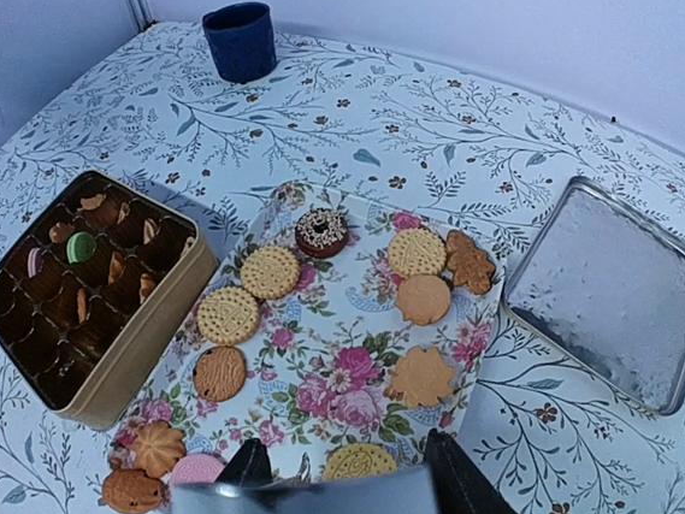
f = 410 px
pixel 385,349 z distance from camera ... 29 centimetres.
pixel 337,406 z distance from camera ... 27 centimetres.
pixel 488,283 range from camera ... 30 centimetres.
pixel 669,341 z-depth ... 27 centimetres.
distance camera to pixel 243,325 ... 29 centimetres.
